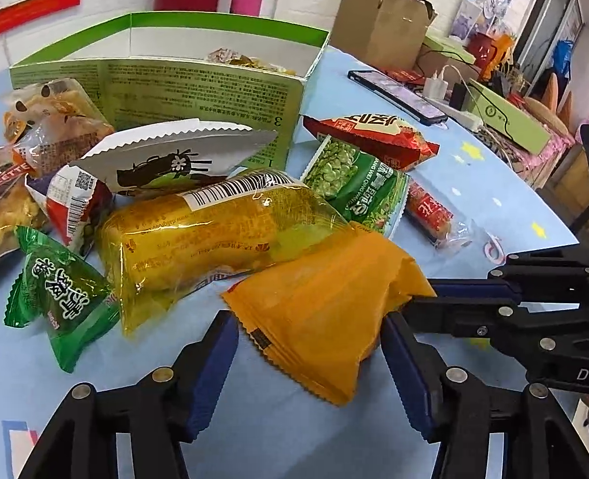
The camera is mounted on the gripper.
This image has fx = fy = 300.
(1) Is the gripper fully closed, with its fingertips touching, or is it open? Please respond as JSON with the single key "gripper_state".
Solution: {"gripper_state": "open"}
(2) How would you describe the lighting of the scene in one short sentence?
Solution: The scene is brightly and fairly evenly lit.
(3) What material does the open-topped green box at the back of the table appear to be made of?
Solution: Cardboard or paperboard
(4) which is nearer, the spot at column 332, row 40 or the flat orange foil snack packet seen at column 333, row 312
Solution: flat orange foil snack packet seen at column 333, row 312
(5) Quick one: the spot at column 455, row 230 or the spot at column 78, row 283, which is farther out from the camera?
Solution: spot at column 455, row 230
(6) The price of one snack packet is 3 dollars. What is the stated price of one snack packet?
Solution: 3 dollars
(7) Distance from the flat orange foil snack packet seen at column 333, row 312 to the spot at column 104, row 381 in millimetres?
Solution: 100
